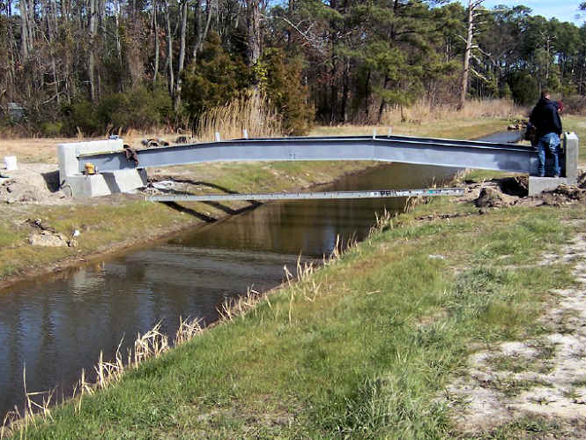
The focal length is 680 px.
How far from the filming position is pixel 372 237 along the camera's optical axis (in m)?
12.0

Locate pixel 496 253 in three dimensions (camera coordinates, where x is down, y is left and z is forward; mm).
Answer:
(455, -2769, 9206)

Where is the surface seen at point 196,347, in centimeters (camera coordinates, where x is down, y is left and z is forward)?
(130, 98, 690)

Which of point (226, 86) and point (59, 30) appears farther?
point (59, 30)

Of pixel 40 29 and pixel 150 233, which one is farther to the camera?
pixel 40 29

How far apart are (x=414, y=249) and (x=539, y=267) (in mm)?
2113

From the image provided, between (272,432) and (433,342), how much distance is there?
6.48ft

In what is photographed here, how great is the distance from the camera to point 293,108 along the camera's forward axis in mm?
26000

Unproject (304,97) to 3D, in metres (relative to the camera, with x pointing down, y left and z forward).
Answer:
(-5.03, -0.47, 27.83)

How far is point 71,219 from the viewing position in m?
14.3

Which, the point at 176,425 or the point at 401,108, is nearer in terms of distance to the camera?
the point at 176,425

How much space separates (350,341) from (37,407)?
3362 mm

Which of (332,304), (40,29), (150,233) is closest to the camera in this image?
(332,304)

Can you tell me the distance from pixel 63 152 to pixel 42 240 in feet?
11.7

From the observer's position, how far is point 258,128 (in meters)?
23.6

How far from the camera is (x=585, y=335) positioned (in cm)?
621

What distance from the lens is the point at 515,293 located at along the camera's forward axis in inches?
290

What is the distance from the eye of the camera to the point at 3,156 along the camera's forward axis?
20.1 meters

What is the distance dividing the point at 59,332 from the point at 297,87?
63.7 feet

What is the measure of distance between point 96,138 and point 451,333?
2203 centimetres

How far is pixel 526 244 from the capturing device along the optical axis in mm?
9384

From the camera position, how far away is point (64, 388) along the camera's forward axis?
301 inches

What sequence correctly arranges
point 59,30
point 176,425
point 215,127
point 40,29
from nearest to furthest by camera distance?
point 176,425, point 215,127, point 59,30, point 40,29
